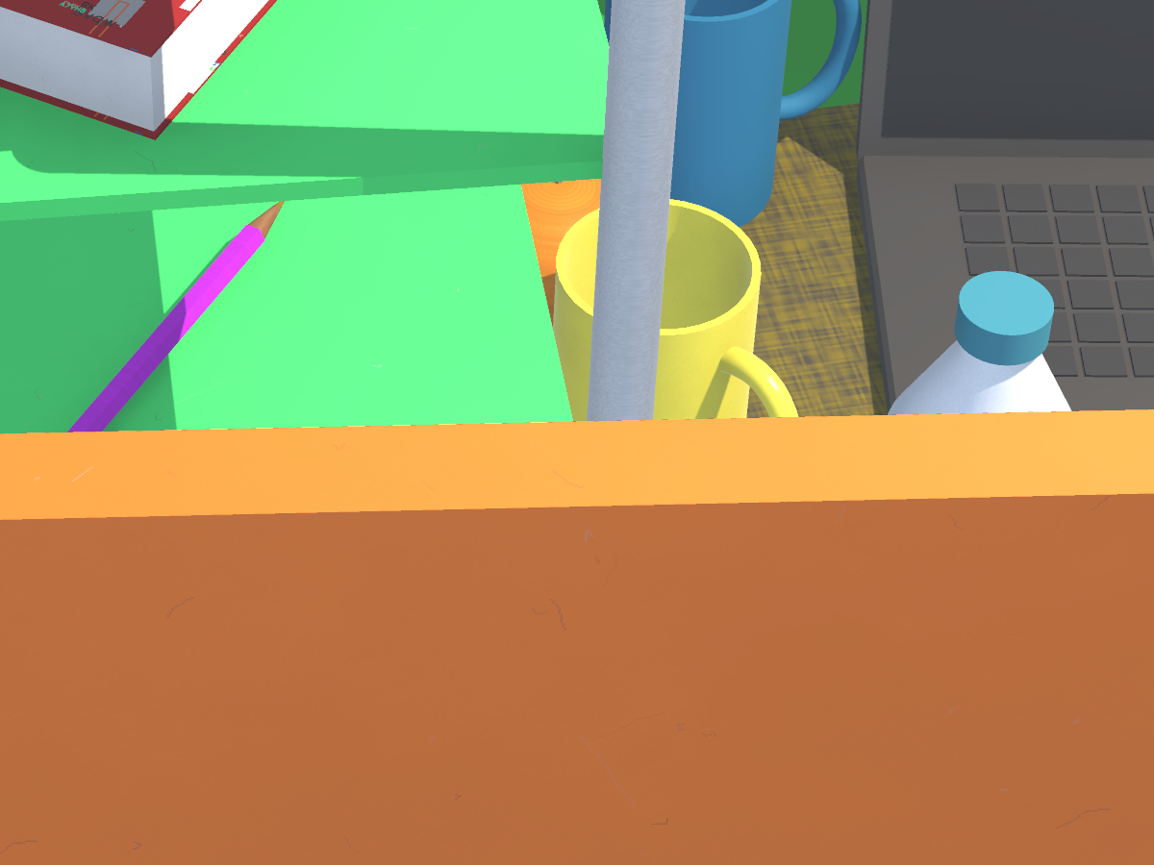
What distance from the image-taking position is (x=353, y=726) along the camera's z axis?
2.123 feet

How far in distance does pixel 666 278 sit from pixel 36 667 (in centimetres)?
74.5

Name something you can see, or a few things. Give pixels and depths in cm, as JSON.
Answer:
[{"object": "pencil", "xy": [176, 324], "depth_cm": 117.0}]

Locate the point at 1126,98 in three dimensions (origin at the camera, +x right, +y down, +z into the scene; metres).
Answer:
(0.221, -0.134, 1.495)

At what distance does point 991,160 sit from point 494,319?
37.7 cm

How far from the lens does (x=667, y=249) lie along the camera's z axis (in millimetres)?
1349

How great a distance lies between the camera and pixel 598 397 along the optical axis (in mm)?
1047

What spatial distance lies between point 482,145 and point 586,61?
0.153 ft

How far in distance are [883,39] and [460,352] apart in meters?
0.363

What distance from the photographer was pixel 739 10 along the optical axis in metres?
1.481

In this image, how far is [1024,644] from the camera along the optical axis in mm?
645

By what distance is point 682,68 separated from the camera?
1422 mm

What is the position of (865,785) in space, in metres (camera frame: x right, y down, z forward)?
(0.052, 0.063, 0.668)

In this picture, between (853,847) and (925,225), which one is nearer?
(853,847)

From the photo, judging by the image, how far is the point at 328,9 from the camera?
40.70 inches

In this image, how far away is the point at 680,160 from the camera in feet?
4.769

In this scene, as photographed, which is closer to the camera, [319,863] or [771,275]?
[319,863]

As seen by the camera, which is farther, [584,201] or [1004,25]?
[1004,25]
